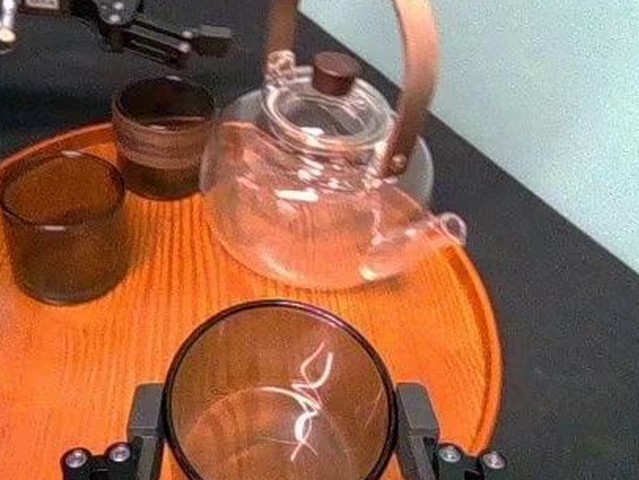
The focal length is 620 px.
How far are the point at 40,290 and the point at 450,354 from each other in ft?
0.754

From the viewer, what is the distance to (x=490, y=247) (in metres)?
0.442

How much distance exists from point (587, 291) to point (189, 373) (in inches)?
12.57

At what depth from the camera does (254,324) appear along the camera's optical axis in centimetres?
19.9

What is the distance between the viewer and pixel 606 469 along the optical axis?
32.6cm

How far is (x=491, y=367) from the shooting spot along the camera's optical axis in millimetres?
341

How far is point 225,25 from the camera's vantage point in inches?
25.52

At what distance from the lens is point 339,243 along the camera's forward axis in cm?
34.6

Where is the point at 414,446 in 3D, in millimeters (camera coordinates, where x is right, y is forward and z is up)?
(25, 168, -54)

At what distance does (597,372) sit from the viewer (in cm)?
37.3

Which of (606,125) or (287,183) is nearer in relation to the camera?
(287,183)

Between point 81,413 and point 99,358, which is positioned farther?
point 99,358

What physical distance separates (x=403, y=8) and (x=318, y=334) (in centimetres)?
16.0

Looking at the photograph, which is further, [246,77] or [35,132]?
[246,77]

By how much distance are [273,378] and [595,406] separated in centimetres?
22.0

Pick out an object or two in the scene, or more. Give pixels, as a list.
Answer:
- dark smoked drinking glass [279,413]

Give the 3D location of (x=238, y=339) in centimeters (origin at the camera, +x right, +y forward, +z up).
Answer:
(-2.6, 19.9, -3.2)

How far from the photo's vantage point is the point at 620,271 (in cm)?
44.7
